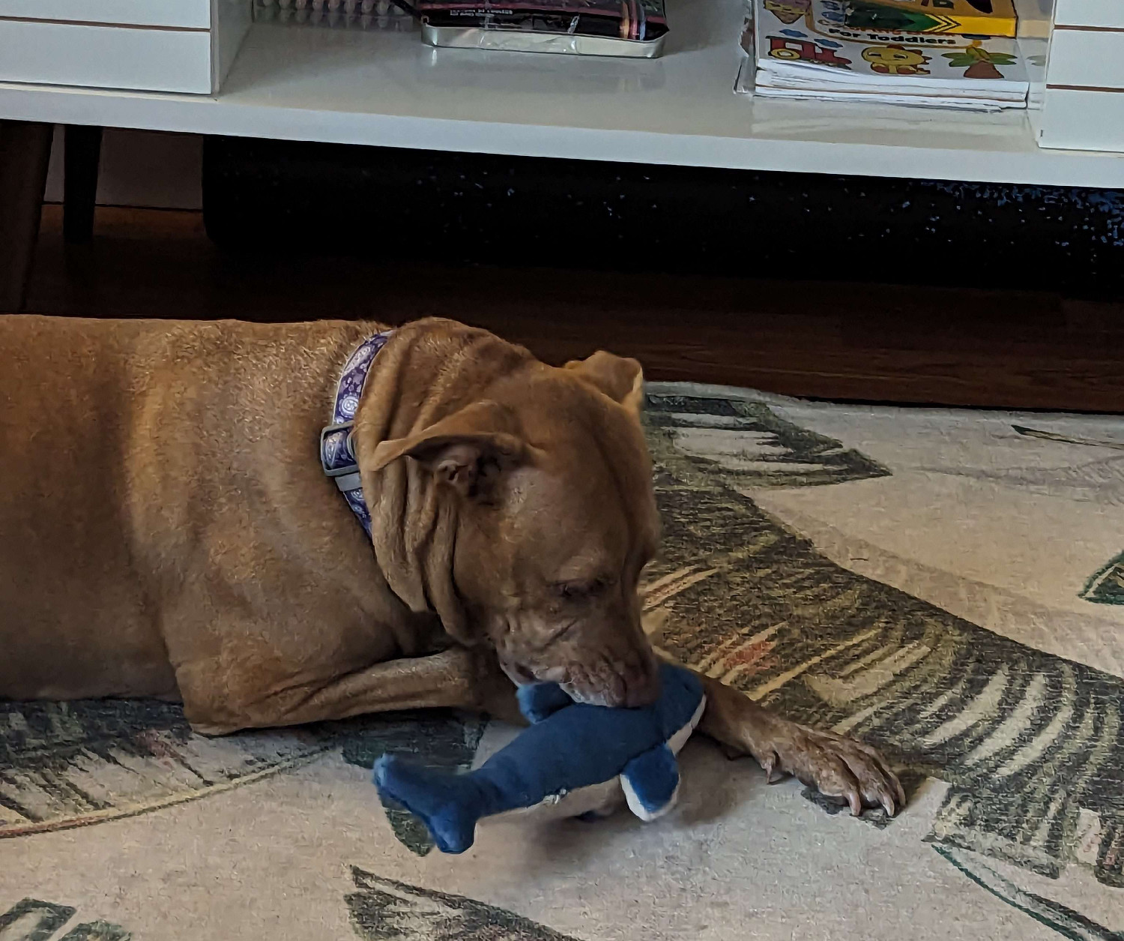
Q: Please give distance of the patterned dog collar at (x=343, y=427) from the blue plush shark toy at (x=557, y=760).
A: 0.27 meters
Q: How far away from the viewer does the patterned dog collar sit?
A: 1.53 meters
